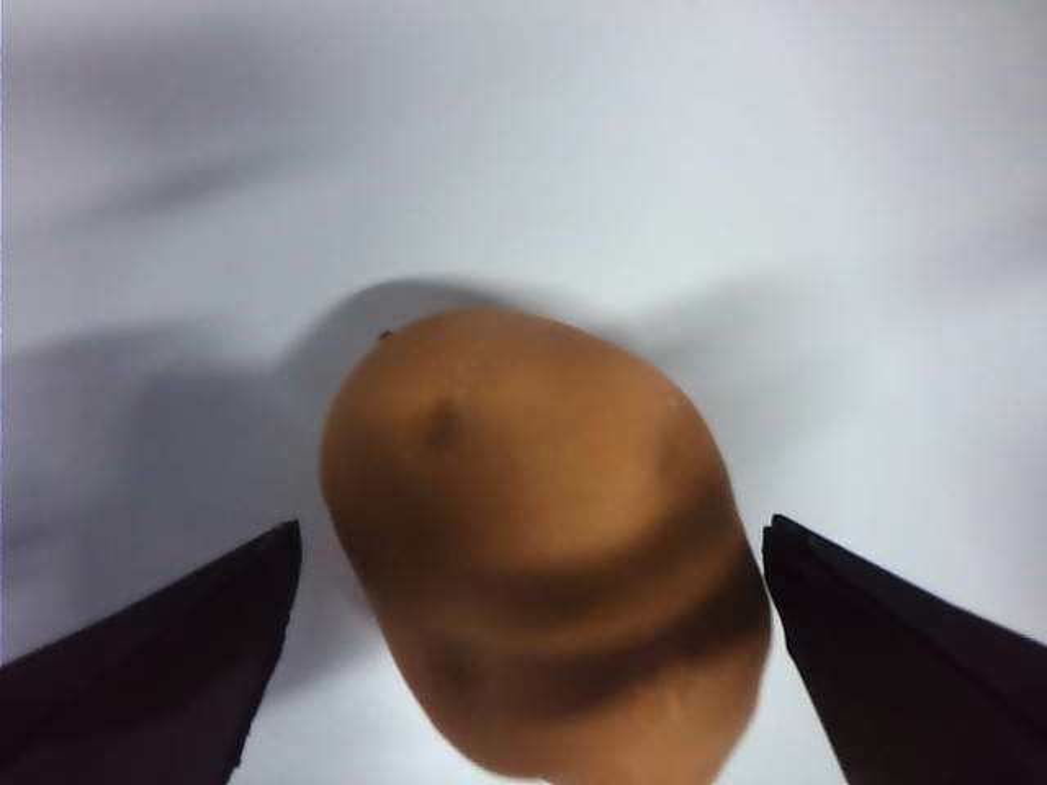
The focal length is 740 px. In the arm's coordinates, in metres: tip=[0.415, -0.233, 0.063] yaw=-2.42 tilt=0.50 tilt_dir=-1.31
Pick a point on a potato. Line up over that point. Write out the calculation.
Potato: pixel (540, 550)
Where the gripper would land: (535, 543)
Gap right in the picture ≈ -0.003 m
Gap up in the picture ≈ 0.001 m
Picture right, in the arm's axes = (cos(yaw), sin(yaw)) = (cos(-2.42), sin(-2.42)) = (-0.751, -0.661)
Picture up, in the arm's axes = (-sin(yaw), cos(yaw)) = (0.661, -0.751)
Move = gap right * picture right + gap up * picture up = -0.003 * (-0.751, -0.661) + 0.001 * (0.661, -0.751) = (0.003, 0.001) m
New position = tip + move = (0.415, -0.233) + (0.003, 0.001) = (0.418, -0.232) m
Length of the move = sqrt(0.003^2 + 0.001^2) = 0.003 m
Lined up before moving (within 0.02 m)? 0.003 < 0.02, so yes
